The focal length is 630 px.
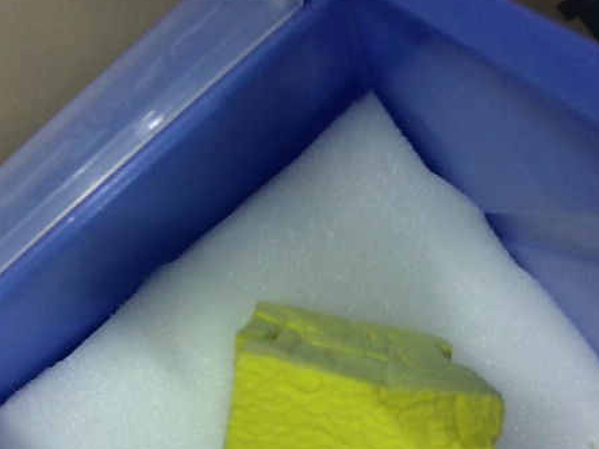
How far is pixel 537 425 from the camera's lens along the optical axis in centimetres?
19.7

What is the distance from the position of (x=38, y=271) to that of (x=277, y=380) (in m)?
0.073

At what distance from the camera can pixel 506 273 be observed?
0.195 meters

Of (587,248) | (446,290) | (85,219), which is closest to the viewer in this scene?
(587,248)

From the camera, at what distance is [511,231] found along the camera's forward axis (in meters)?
0.180

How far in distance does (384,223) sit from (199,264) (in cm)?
5.9

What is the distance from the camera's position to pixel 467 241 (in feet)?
0.639

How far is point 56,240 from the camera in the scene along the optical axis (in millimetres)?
160

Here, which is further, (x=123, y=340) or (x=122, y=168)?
(x=123, y=340)

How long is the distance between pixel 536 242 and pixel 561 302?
3.3 centimetres

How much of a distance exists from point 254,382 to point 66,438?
0.314 feet

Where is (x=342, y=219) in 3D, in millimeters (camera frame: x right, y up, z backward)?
(13, 1, -195)

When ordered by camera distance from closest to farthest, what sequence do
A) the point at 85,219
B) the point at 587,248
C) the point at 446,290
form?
the point at 587,248, the point at 85,219, the point at 446,290

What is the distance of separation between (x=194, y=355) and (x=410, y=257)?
7.5 cm

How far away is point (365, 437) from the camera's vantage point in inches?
5.30

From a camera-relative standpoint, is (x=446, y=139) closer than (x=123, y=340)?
Yes

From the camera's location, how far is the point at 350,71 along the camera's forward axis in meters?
0.182

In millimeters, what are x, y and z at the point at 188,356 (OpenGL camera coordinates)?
(-35, -42, -196)

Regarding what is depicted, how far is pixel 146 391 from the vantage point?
0.643ft

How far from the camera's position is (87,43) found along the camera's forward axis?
21.8cm

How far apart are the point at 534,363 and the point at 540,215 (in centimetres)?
6.7

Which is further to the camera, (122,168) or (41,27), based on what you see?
(41,27)

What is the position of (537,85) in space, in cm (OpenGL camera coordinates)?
(4.0, 2.3, -10.7)
